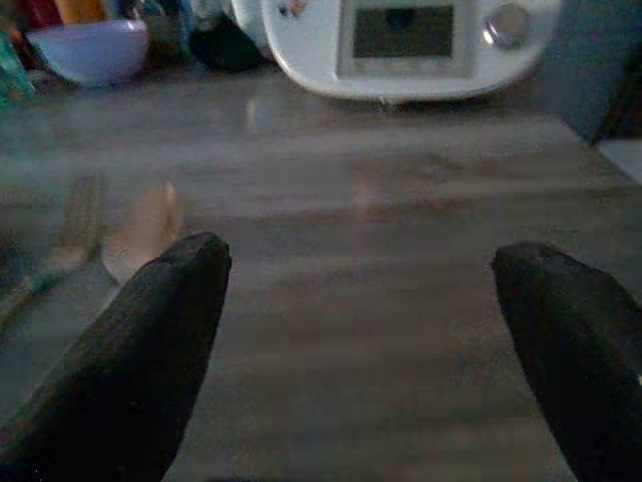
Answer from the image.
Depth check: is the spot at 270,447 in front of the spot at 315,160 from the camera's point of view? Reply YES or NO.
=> YES.
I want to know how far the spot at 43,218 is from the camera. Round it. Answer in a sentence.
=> Along the camera's viewing axis, the spot at 43,218 is 25 cm out.
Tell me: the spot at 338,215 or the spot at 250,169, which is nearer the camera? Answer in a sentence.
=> Looking at the spot at 338,215 and the spot at 250,169, the camera sits closer to the spot at 338,215.
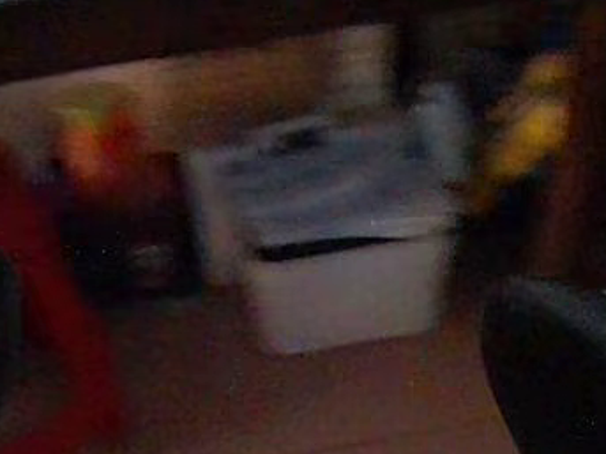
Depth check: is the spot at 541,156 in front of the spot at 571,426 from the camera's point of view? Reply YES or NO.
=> NO.
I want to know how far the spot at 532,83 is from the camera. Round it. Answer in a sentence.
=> Along the camera's viewing axis, the spot at 532,83 is 111 cm out.
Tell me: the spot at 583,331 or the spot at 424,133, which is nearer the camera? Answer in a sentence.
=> Looking at the spot at 583,331 and the spot at 424,133, the camera sits closer to the spot at 583,331.
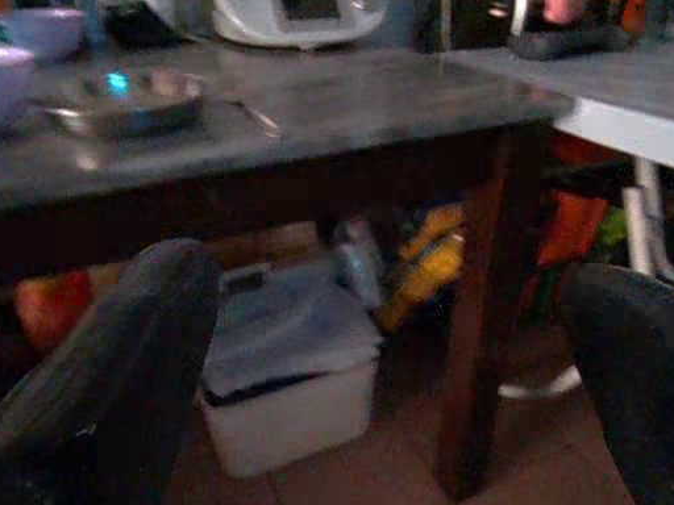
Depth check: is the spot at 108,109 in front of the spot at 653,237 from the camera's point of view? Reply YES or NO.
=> YES.
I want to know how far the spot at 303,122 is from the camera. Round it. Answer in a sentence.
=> Along the camera's viewing axis, the spot at 303,122 is 52 cm out.
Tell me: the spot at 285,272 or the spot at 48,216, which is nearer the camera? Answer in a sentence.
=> Looking at the spot at 285,272 and the spot at 48,216, the camera sits closer to the spot at 48,216.
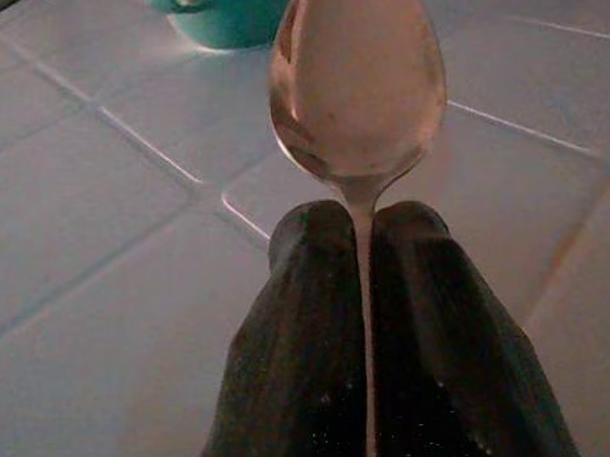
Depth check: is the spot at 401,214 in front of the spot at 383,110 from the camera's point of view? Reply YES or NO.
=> YES.
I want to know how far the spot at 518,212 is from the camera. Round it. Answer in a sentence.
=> Along the camera's viewing axis, the spot at 518,212 is 16 cm out.
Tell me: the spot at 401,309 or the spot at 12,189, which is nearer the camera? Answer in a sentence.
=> Looking at the spot at 401,309 and the spot at 12,189, the camera sits closer to the spot at 401,309.
